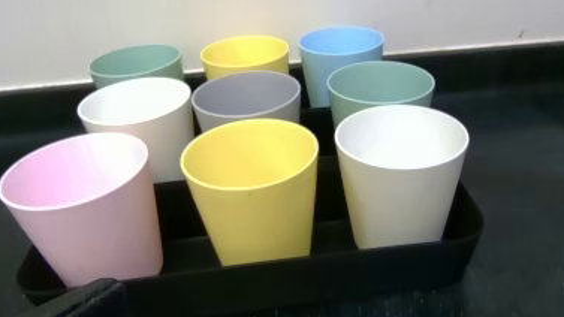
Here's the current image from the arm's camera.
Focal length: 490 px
If the gripper drifted off the green cup at [371, 84] and ended up over the grey cup at [249, 94], which way did it drift, right or left?
left

After releasing the grey cup at [249, 94], which way in the camera image should the wrist move to get to the pink cup at [72, 231], left or right?
left

Relative to the pink cup at [72, 231], does the green cup at [371, 84] belong to the background or the foreground of the shot?
the background

Which side of centre would the pink cup at [72, 231] appear on in a copy of this photo wrongly mirrored left-to-right once, left or right?
right

For an observer way out past the grey cup at [249, 94] and the pink cup at [72, 231], facing the camera, which would be the foreground object, the pink cup at [72, 231] or the grey cup at [249, 94]?
the grey cup

